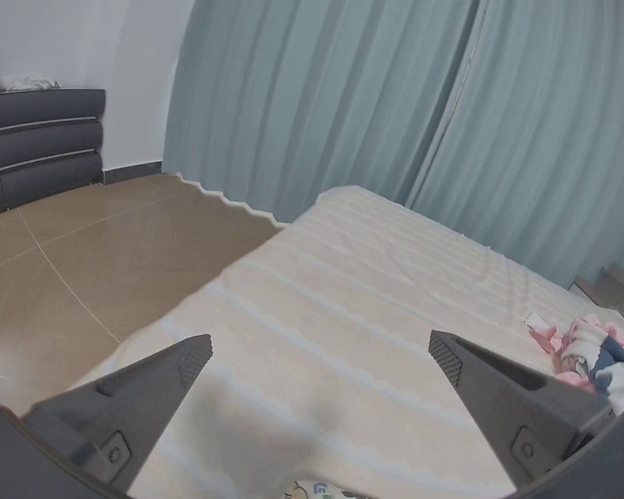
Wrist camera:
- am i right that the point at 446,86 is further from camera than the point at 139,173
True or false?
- False.
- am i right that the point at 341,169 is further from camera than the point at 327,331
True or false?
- True.
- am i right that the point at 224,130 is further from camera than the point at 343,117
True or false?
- True.
